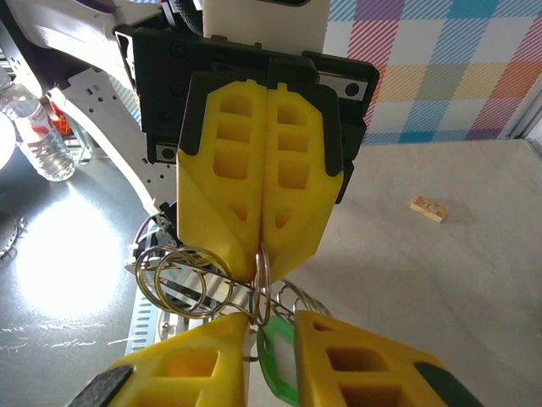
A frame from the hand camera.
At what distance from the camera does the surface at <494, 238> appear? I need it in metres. 0.601 m.
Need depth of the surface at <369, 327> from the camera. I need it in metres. 0.499 m.
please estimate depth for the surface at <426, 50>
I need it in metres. 0.656 m.
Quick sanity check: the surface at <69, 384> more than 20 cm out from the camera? Yep.
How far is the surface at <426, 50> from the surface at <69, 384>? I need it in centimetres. 83.1 cm.
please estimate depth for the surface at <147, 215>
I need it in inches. 24.8 in.
